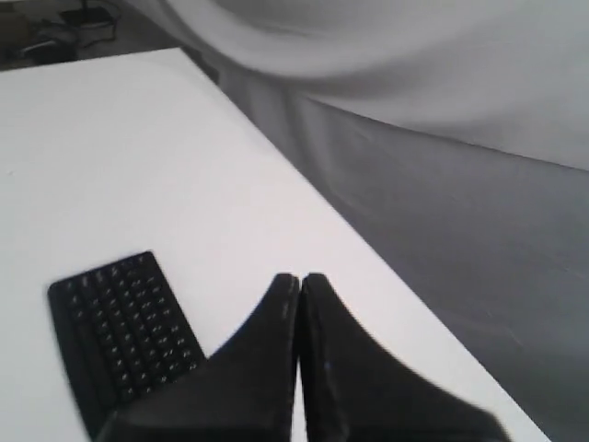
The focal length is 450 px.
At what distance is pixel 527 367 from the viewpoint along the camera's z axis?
3.792ft

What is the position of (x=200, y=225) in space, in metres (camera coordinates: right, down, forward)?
(-0.150, 0.036, 0.728)

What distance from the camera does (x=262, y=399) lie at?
61mm

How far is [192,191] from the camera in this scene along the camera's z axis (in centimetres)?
77.6

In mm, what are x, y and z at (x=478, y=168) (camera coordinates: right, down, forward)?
(428, -79, 1059)

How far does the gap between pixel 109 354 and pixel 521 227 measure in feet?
2.92

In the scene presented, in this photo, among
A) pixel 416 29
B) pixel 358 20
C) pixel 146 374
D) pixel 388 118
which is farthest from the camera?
pixel 388 118

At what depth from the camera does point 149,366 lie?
54.5 cm

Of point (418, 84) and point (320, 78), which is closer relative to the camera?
point (418, 84)

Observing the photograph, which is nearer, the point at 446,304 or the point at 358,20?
the point at 358,20

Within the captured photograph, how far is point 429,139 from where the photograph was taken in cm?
112.9

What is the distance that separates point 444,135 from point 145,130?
67.8 centimetres

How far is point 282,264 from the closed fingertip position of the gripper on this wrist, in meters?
0.59

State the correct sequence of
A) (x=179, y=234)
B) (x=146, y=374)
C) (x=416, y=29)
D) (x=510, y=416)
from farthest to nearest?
(x=416, y=29)
(x=179, y=234)
(x=510, y=416)
(x=146, y=374)

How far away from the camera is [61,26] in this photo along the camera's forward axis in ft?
6.80

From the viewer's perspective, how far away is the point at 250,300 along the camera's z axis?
2.138ft

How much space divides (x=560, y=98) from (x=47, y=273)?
3.018ft

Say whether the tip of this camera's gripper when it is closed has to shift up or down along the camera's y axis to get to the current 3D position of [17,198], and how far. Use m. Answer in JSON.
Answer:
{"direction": "up", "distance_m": 0.040}

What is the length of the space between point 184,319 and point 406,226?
85.5cm

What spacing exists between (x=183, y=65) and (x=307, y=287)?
101.3 centimetres

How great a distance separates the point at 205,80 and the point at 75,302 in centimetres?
58.7

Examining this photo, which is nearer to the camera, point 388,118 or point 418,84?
point 418,84

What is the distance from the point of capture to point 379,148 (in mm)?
1263

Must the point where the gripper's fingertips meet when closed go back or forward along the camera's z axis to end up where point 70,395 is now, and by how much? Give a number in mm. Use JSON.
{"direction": "forward", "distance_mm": 403}

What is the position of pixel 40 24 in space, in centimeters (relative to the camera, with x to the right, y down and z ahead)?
(-113.4, -80.0, 205.4)

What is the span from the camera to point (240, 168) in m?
0.84

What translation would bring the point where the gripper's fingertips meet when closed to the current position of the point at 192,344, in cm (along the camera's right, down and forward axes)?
(-12.8, 14.5, 45.2)
